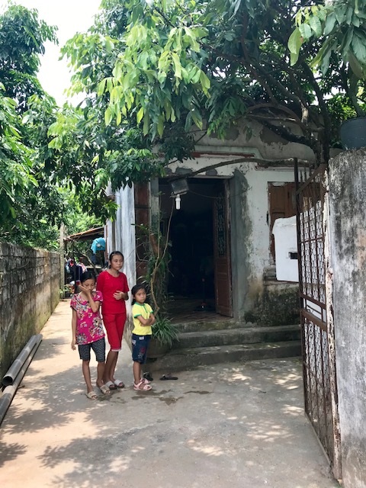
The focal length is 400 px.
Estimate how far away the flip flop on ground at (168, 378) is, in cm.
513.3
